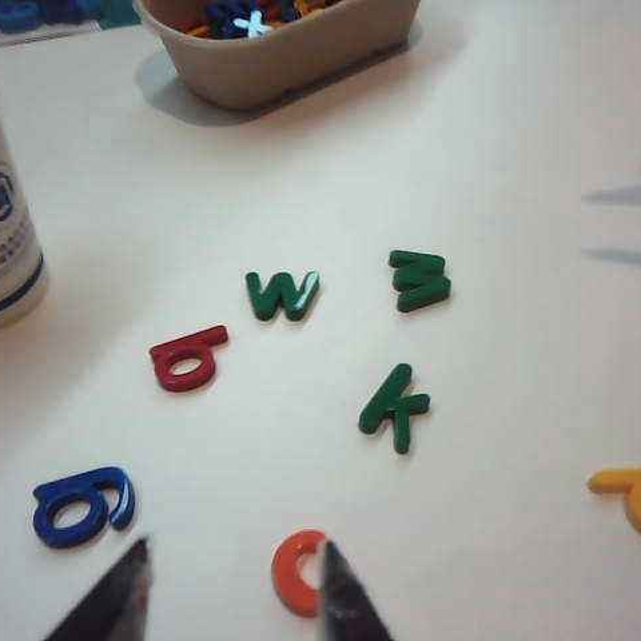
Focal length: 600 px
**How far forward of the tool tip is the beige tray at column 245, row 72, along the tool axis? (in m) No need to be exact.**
That'd be 0.29m.

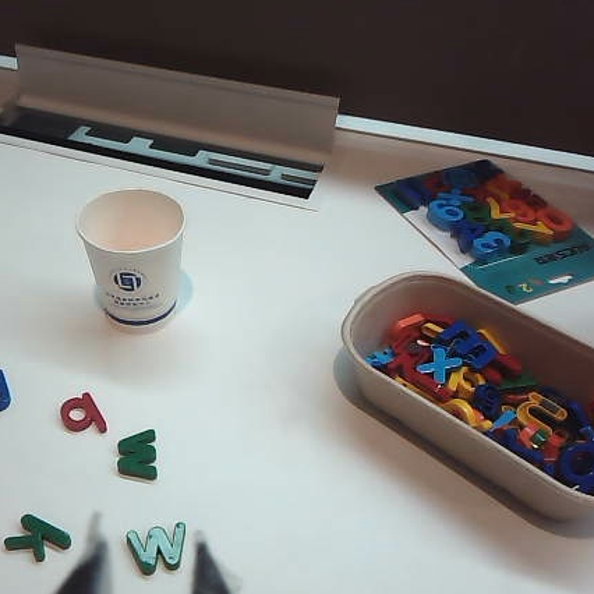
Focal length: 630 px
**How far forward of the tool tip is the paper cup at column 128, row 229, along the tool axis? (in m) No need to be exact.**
That'd be 0.36m.

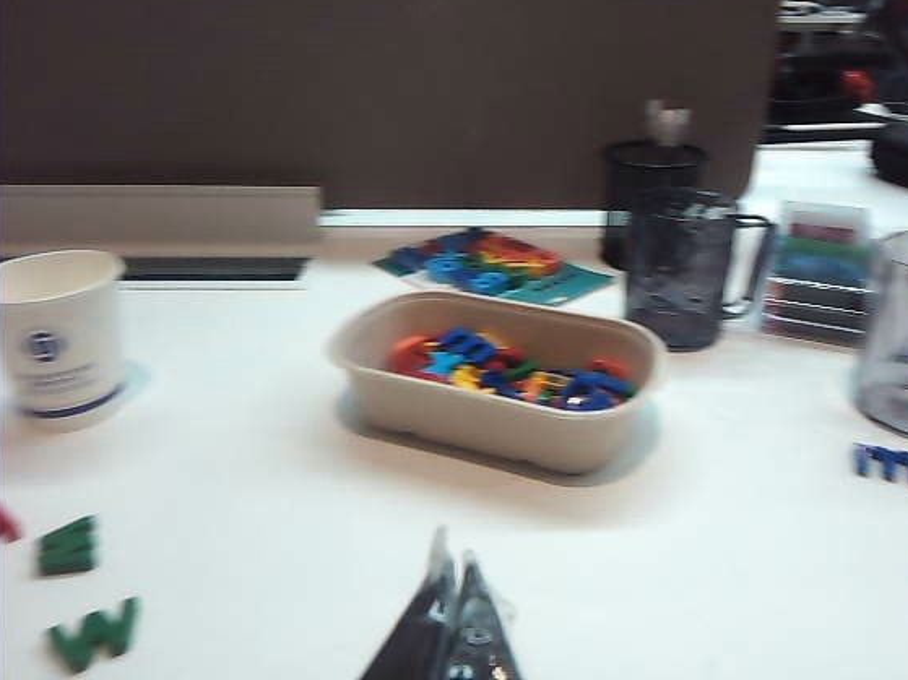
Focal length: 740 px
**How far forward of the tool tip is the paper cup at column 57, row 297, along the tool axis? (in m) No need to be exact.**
That'd be 0.26m.

